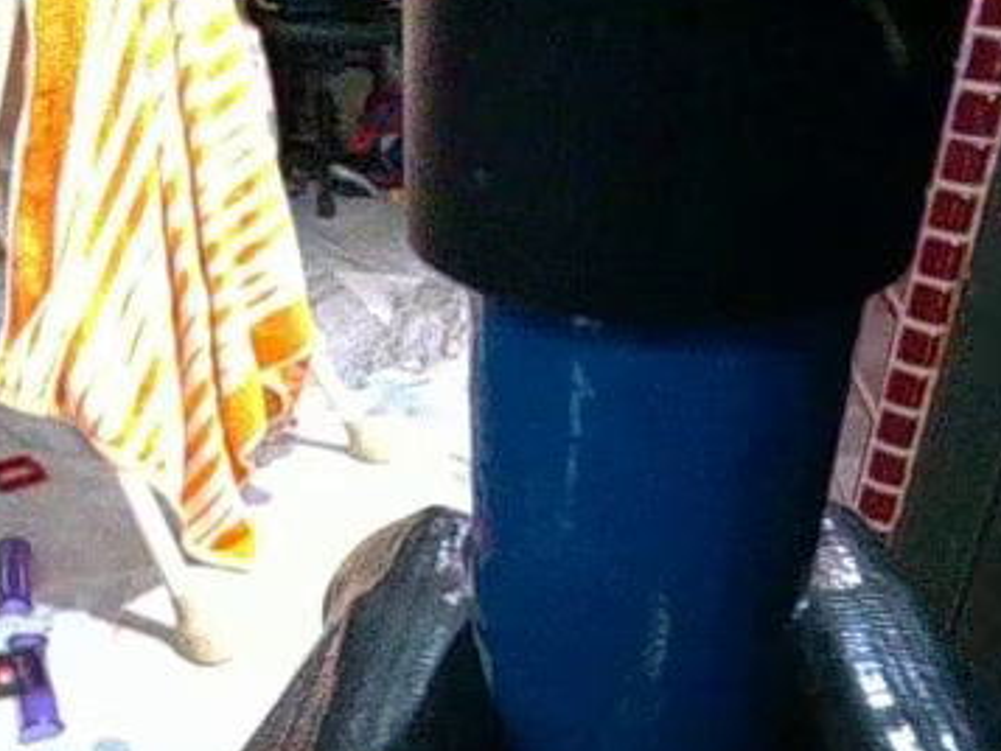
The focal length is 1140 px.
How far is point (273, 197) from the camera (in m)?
1.371
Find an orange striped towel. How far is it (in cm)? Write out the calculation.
Position in the image: (164, 239)
Edges: (3, 200), (289, 209)
Span in pixels = sqrt((289 - 3)^2 + (209 - 200)^2) = 286 px
Actual span: about 32.7 cm
Distance from the camera = focal length * actual span / span in pixels = 1140 * 32.7 / 286 = 130.3 cm
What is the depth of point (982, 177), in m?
0.430
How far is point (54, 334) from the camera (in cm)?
119.8
